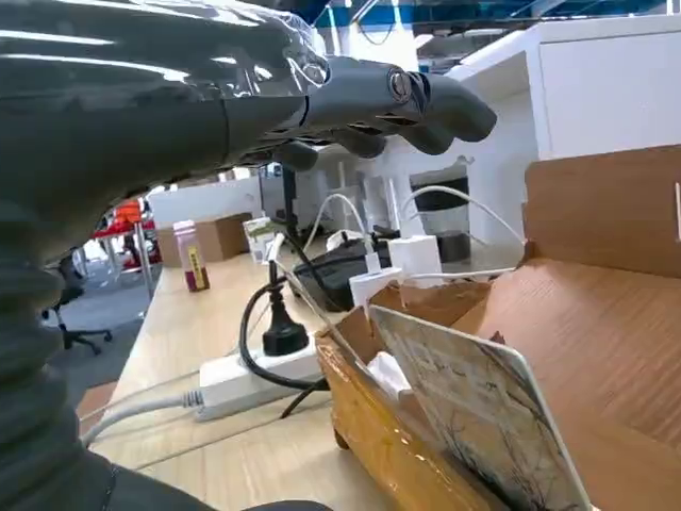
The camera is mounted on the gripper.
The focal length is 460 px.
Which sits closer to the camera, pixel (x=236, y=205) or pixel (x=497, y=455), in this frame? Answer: Pretty sure it's pixel (x=497, y=455).
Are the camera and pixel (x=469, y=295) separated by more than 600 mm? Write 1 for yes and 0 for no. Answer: 0
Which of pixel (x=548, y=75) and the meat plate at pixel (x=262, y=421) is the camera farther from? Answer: I don't see the meat plate anywhere in the frame.
